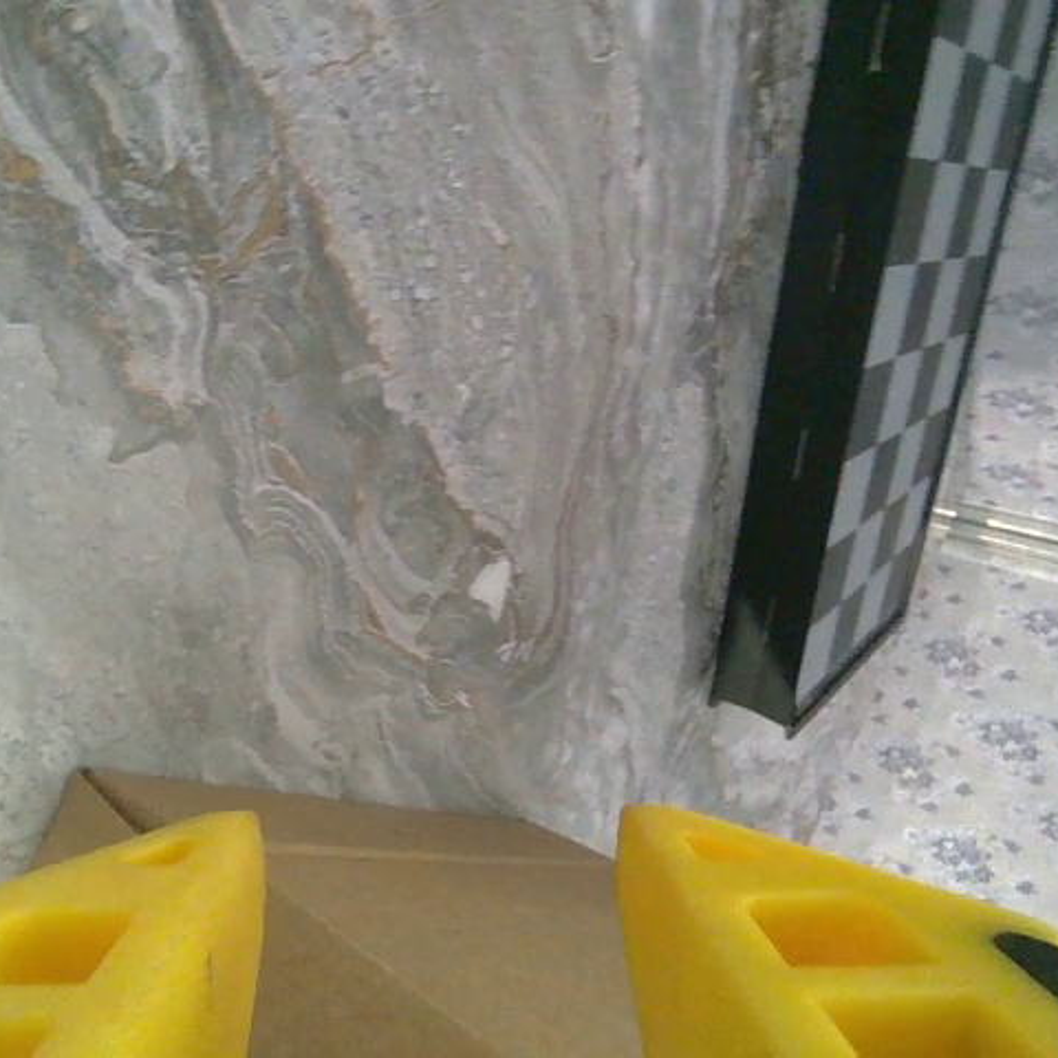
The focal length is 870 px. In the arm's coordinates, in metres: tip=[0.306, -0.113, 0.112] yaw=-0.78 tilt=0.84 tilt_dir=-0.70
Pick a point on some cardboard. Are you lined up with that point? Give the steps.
Cardboard: pixel (424, 931)
Going straight down, the gripper lands at: (22, 585)
Offset right in the image: about 0.030 m
Offset up in the image: about -0.055 m
Image right, in the arm's axes = (cos(yaw), sin(yaw)) = (cos(-0.78), sin(-0.78)) = (0.711, -0.703)
Image up, in the arm's axes = (-sin(yaw), cos(yaw)) = (0.703, 0.711)
Move = offset right * image right + offset up * image up = 0.030 * (0.711, -0.703) + (-0.055) * (0.703, 0.711) = (-0.017, -0.060) m
Target = tip + move = (0.306, -0.113) + (-0.017, -0.060) = (0.289, -0.173) m
Length of the move = sqrt((-0.017)^2 + (-0.060)^2) = 0.062 m
Lined up (within 0.02 m)? 0.062 >= 0.02, so no
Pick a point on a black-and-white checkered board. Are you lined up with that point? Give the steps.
Black-and-white checkered board: pixel (981, 65)
Going straight down, the gripper lands at: (22, 585)
Offset right in the image: about 0.392 m
Offset up in the image: about 0.112 m
Image right, in the arm's axes = (cos(yaw), sin(yaw)) = (cos(-0.78), sin(-0.78)) = (0.711, -0.703)
Image up, in the arm's axes = (-sin(yaw), cos(yaw)) = (0.703, 0.711)
Move = offset right * image right + offset up * image up = 0.392 * (0.711, -0.703) + 0.112 * (0.703, 0.711) = (0.357, -0.196) m
Target = tip + move = (0.306, -0.113) + (0.357, -0.196) = (0.663, -0.309) m
Length of the move = sqrt(0.357^2 + (-0.196)^2) = 0.407 m
Lined up (within 0.02 m)? 0.407 >= 0.02, so no
